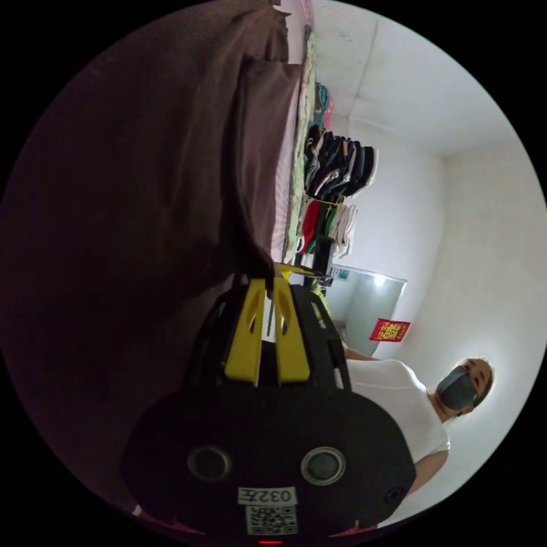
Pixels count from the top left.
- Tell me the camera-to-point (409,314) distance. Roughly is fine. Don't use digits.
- Two hundred thirty-two centimetres
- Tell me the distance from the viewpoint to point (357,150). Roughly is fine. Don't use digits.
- Seventy-eight centimetres
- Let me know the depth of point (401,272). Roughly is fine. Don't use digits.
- Two hundred thirteen centimetres
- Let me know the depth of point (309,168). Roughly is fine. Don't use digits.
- Eighty-five centimetres
